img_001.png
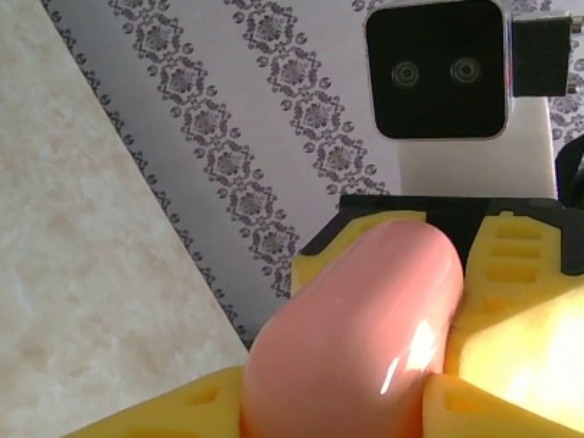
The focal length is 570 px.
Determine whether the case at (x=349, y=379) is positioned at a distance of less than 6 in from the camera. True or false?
true

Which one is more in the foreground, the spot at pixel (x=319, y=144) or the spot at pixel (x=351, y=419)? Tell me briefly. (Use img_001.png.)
the spot at pixel (x=351, y=419)

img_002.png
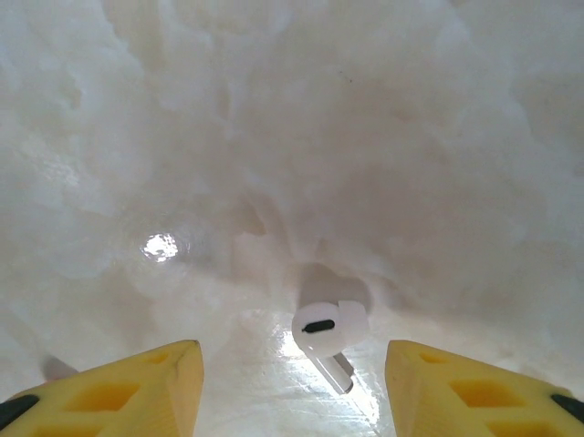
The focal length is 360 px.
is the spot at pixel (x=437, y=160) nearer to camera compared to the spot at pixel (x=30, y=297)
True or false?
true

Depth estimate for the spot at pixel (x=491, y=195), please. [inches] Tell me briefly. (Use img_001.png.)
Approximately 7.2 in.

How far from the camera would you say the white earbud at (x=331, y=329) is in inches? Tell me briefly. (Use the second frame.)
I'd say 4.0 in.

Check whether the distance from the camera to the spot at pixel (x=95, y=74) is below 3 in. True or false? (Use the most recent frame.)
false

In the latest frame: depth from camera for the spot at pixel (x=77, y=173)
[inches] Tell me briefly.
I'd estimate 4.5 in.

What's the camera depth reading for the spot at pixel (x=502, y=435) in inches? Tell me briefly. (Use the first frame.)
Estimated at 2.7 in.

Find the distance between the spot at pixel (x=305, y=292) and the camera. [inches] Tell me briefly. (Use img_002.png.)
Maybe 4.3 in.

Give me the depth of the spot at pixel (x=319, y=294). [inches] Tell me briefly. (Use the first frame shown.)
That's 3.3 in.

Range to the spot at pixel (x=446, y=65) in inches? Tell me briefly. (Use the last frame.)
The camera is 3.6 in from the spot at pixel (x=446, y=65).

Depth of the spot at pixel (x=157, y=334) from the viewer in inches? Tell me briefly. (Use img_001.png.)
23.0 in.

